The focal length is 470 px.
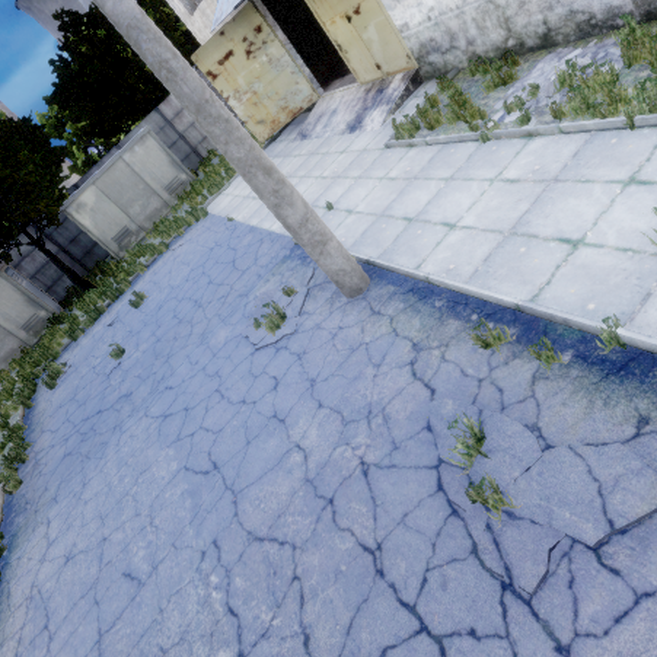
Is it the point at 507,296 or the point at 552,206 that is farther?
the point at 552,206

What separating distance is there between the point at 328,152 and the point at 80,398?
963cm

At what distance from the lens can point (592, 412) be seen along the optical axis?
13.8 feet

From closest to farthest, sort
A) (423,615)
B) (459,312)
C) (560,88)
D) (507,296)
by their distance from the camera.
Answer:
1. (423,615)
2. (507,296)
3. (459,312)
4. (560,88)

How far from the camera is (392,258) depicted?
7538mm

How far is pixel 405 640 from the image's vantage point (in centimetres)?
400

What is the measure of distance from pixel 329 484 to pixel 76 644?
4141 mm

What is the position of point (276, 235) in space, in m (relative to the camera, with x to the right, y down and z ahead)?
(-1.32, -2.36, 11.34)

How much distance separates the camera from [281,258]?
1022 cm

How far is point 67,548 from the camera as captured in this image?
26.1ft

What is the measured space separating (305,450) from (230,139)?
4.10 meters

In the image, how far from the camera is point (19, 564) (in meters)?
8.60

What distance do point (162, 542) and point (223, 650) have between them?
2.05m

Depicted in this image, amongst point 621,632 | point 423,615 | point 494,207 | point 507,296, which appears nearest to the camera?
point 621,632

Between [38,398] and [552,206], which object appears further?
[38,398]

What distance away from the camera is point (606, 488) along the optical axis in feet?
12.2

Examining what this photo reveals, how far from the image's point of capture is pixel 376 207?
9012mm

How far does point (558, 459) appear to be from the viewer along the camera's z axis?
161 inches

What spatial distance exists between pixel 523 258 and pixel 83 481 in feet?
28.8

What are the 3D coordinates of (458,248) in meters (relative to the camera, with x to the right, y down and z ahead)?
(1.84, -1.18, 6.69)

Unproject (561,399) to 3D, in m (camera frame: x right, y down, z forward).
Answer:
(2.09, 0.61, 4.43)

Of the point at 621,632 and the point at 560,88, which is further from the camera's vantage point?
the point at 560,88

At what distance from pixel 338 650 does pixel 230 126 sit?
18.7 feet
